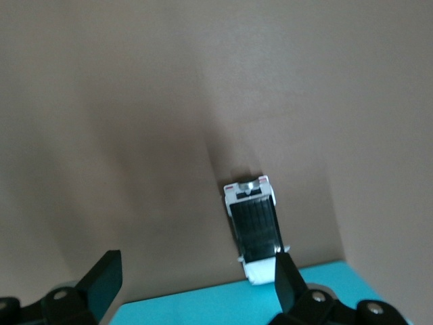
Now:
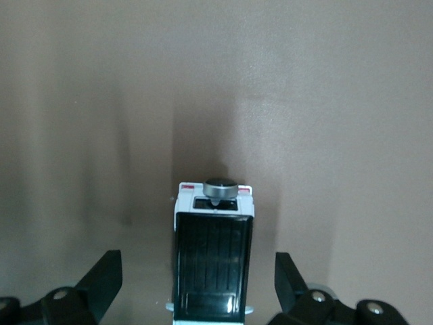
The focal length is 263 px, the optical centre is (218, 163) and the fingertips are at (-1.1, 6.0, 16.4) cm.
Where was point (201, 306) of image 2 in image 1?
[258, 251]
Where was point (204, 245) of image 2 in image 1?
[249, 218]
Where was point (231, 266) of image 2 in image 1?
[268, 225]
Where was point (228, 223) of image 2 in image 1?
[259, 202]
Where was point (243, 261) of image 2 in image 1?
[273, 220]
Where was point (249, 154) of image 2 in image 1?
[259, 155]
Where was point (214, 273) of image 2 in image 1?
[259, 231]
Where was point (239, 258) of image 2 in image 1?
[271, 220]
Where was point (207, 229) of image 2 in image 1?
[248, 208]
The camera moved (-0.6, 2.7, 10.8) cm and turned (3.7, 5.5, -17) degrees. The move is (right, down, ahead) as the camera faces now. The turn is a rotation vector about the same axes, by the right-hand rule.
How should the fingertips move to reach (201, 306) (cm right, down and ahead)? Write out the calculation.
Match in image 1: (258, 251)
Lens distortion: small
Without the rotation = (258, 251) rotated by (-3.7, -5.5, 17) degrees = (203, 274)
Disparity in y = 274 - 306 = -32 px
Pixels from centre = 274 - 163 = 111 px
Depth = (focal length * move down - pixels from centre * move ahead) / disparity = (263 * 2.7 - 111 * 10.8) / (-32) = (710.1 - 1198.8) / (-32) = -488.7 / (-32) = 15.3 cm
Right of the camera = (x - centre x) * depth / focal length = (201 - 218) * 15.3 / 263 = -1.0 cm
Down from the camera = (y - centre y) * depth / focal length = (306 - 163) * 15.3 / 263 = 8.3 cm
From the fingertips = (right, down, depth) - fingertips = (-1.0, 8.3, 15.3) - (-1.1, 6.0, 16.4) = (0.1, 2.3, -1.1) cm
Between the fingers? no
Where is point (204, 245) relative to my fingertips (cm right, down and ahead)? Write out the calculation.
Match in image 1: (249, 218)
Lens distortion: small
Without the rotation = (249, 218) rotated by (-3.7, -5.5, 17) degrees = (204, 239)
Disparity in y = 239 - 245 = -6 px, too small to triangulate
Depth by eye ≈ 14.8 cm
Right of the camera = (x - centre x) * depth / focal length = (204 - 218) * 14.8 / 263 = -0.8 cm
Down from the camera = (y - centre y) * depth / focal length = (245 - 163) * 14.8 / 263 = 4.6 cm
From the fingertips = (right, down, depth) - fingertips = (-0.8, 4.6, 14.8) - (-1.1, 6.0, 16.4) = (0.3, -1.4, -1.6) cm
Between the fingers? maybe
